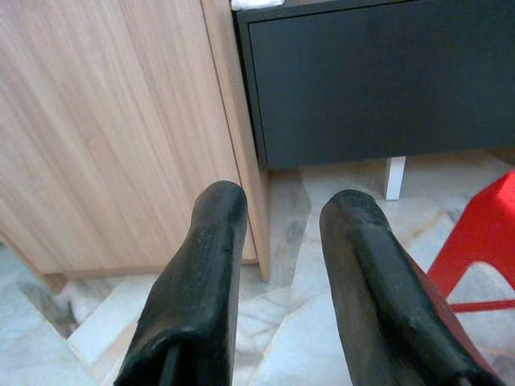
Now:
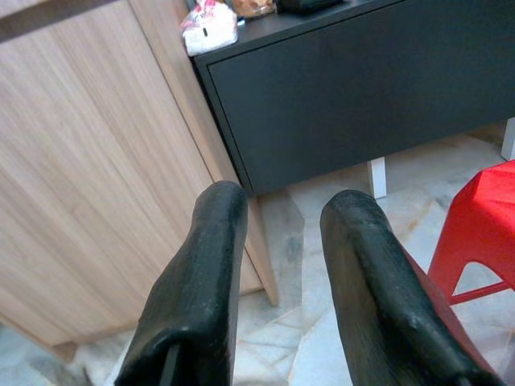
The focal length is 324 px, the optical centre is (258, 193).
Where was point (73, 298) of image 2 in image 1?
[71, 230]
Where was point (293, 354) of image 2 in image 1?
[273, 330]
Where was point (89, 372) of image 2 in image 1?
[74, 307]
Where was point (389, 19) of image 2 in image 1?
[445, 11]
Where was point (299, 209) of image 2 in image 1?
[308, 195]
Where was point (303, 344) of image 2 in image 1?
[286, 323]
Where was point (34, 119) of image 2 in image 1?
[66, 36]
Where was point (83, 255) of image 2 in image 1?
[89, 188]
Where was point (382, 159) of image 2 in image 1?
[403, 160]
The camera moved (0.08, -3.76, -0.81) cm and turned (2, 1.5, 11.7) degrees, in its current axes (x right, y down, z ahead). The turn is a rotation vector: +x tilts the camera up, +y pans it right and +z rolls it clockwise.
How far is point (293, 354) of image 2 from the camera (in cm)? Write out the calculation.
In image 1: (273, 330)
Lens distortion: small
With the camera's turn undone = (273, 330) rotated by (-2, -1.5, -11.7) degrees = (294, 338)
Parallax in y = 338 - 354 = -16 px
Pixels from centre = 338 - 193 = 145 px
Depth = (focal length * move down - pixels from centre * move ahead) / parallax = (324 * (-3.76) - 145 * (-0.81)) / (-16) = (-1218.24 - (-117.45)) / (-16) = -1100.79 / (-16) = 68.8 cm
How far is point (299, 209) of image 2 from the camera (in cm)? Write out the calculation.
In image 1: (308, 195)
Lens distortion: small
With the camera's turn undone = (308, 195) rotated by (-2, -1.5, -11.7) degrees = (300, 197)
Parallax in y = 197 - 209 = -12 px
Pixels from centre = 197 - 193 = 4 px
Depth = (focal length * move down - pixels from centre * move ahead) / parallax = (324 * (-3.76) - 4 * (-0.81)) / (-12) = (-1218.24 - (-3.24)) / (-12) = -1215 / (-12) = 101.2 cm
